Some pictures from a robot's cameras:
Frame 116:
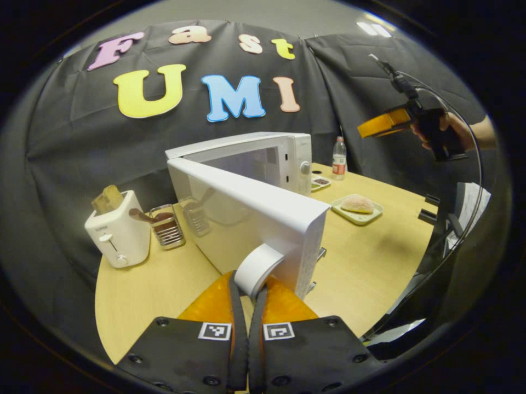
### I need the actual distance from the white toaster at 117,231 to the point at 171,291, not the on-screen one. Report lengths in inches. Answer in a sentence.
The distance is about 8.2 in.

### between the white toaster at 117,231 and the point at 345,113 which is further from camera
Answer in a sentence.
The point at 345,113 is the more distant one.

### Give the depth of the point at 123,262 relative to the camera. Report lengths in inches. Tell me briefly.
About 12.7 in.

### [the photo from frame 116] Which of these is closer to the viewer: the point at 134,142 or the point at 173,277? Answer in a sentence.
That's the point at 173,277.

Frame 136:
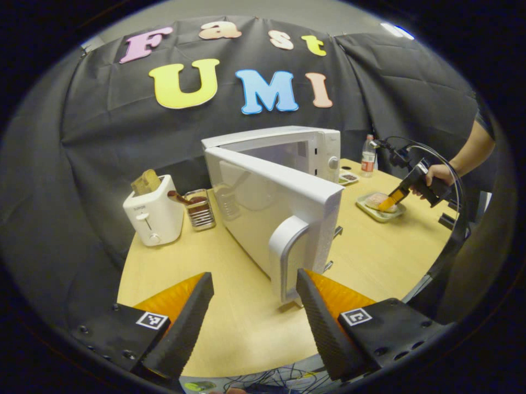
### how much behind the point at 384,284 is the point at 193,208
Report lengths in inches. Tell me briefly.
Approximately 8.7 in.

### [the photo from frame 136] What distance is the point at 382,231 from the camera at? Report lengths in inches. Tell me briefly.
16.7 in from the camera.

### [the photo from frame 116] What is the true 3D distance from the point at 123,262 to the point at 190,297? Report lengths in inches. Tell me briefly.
Around 8.9 in, point to point.

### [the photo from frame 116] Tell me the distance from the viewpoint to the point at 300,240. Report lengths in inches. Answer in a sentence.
Its depth is about 4.7 in.

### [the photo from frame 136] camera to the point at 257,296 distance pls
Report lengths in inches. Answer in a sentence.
Its depth is about 11.8 in.

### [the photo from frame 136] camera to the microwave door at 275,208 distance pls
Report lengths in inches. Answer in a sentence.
I'd say 8.6 in.

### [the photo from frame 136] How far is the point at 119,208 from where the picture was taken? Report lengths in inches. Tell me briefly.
Looks like 24.3 in.

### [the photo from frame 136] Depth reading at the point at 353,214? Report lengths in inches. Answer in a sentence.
I'd say 20.6 in.

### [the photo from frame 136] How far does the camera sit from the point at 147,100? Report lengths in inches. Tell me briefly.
20.9 in from the camera.

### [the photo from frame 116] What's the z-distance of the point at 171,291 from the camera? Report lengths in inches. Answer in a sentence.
The camera is 11.6 in from the point at 171,291.

